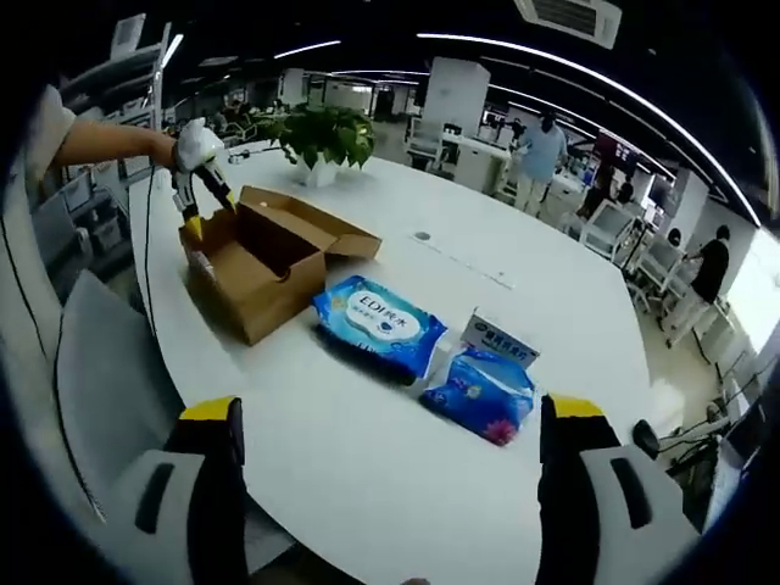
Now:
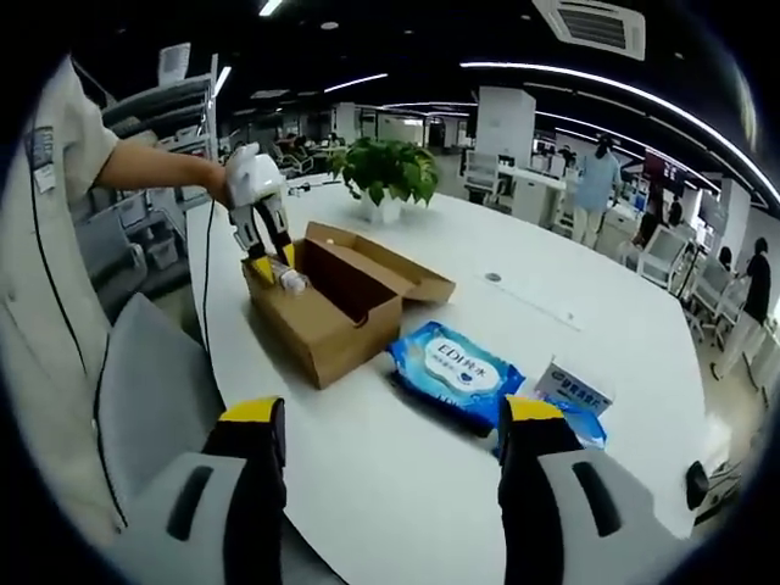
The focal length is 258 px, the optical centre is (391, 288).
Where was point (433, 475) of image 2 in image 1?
[360, 423]
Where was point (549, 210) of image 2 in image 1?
[492, 179]
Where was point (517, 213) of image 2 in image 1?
[459, 180]
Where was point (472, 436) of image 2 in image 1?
[397, 385]
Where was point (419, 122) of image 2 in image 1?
[368, 89]
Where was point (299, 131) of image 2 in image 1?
[244, 98]
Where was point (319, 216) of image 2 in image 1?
[256, 181]
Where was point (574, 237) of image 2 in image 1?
[517, 204]
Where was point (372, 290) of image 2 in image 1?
[298, 248]
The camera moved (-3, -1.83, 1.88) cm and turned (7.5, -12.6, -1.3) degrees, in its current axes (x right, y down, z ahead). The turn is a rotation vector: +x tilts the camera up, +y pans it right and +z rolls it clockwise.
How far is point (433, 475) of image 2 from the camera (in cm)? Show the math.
Same point in image 1: (360, 423)
Lens distortion: too large to triangulate
Depth by eye: about 23.2 cm
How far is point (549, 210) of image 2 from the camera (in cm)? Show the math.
Same point in image 1: (492, 179)
Lens distortion: too large to triangulate
Depth by eye: about 274.6 cm
